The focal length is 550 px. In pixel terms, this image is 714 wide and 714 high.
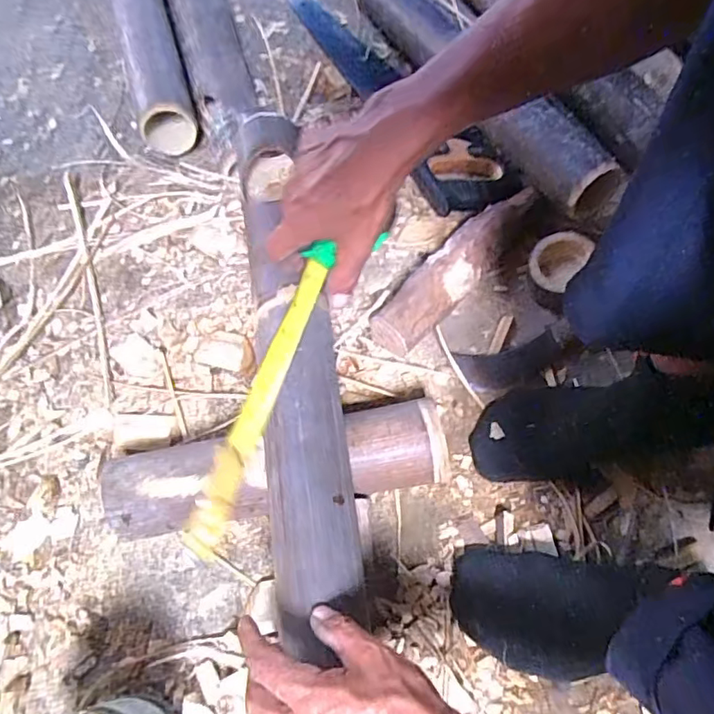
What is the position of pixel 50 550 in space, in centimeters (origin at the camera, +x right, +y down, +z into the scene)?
(-28.2, 18.0, 49.9)

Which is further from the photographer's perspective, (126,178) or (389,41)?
(389,41)

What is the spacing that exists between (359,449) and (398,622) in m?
0.157

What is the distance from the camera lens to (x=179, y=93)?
2.244 feet

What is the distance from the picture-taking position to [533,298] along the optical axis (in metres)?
0.598

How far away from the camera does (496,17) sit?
37.4 centimetres

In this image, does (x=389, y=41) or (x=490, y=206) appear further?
(x=389, y=41)

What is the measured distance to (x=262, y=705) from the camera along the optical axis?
13.44 inches

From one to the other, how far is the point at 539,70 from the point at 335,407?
0.285 m

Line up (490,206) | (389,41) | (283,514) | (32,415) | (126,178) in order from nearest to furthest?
(283,514), (32,415), (490,206), (126,178), (389,41)

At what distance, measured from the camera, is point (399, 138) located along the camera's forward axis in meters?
0.389

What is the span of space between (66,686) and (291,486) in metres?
0.262

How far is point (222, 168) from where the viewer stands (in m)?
0.641

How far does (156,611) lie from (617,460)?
45.8 centimetres

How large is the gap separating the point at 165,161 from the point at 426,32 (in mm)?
391

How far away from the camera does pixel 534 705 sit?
1.453ft

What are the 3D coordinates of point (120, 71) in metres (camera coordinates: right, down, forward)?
(-0.304, -0.362, 0.761)

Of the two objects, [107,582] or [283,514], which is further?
[107,582]

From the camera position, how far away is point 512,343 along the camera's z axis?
594 millimetres

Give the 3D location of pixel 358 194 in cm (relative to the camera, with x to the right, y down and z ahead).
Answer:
(0.2, -11.4, 40.8)

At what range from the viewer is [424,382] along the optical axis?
22.78 inches

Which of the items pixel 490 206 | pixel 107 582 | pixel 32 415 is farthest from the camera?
pixel 490 206

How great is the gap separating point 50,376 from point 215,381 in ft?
0.565
